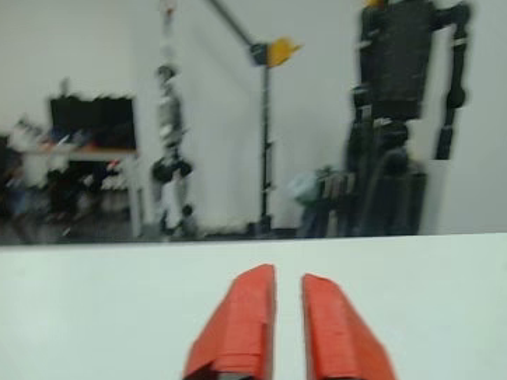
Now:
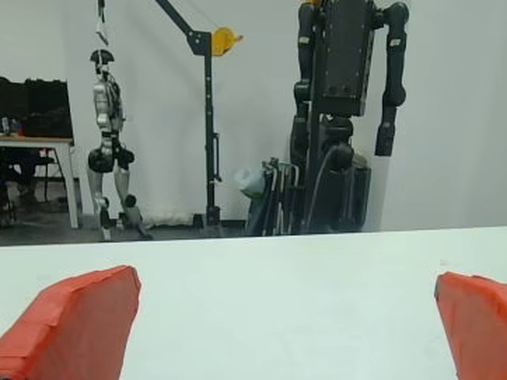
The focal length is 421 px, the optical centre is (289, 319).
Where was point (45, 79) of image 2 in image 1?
[115, 94]
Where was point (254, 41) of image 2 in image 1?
[312, 50]
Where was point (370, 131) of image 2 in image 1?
[428, 134]
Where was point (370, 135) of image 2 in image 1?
[428, 138]
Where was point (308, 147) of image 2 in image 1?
[363, 153]
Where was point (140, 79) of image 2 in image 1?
[201, 91]
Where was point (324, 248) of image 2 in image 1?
[374, 251]
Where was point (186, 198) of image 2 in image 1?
[241, 207]
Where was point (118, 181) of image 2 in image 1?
[177, 191]
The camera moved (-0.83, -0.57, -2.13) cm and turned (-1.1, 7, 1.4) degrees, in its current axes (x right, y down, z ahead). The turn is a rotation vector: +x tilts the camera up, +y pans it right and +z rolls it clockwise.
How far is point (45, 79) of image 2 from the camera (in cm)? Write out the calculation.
Same point in image 1: (115, 94)
Lens distortion: small
With the camera's turn undone = (115, 94) rotated by (1.1, -7, -1.4) degrees = (43, 74)
Parallax in y = 74 − 79 = -5 px, too small to triangulate
Depth ≈ 329.6 cm
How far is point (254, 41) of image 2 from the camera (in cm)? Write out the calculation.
Same point in image 1: (312, 50)
Lens distortion: small
With the camera's turn undone = (312, 50) rotated by (1.1, -7, -1.4) degrees = (254, 38)
Parallax in y = 38 − 41 = -3 px, too small to triangulate
Depth ≈ 292.4 cm
